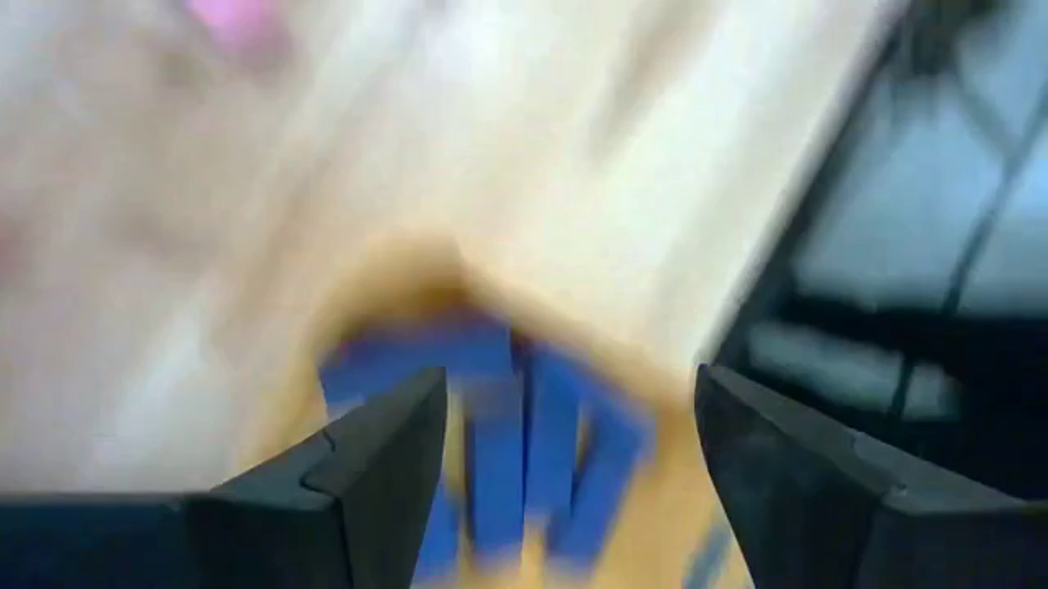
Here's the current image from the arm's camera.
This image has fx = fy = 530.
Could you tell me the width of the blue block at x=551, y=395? Around 25 millimetres.
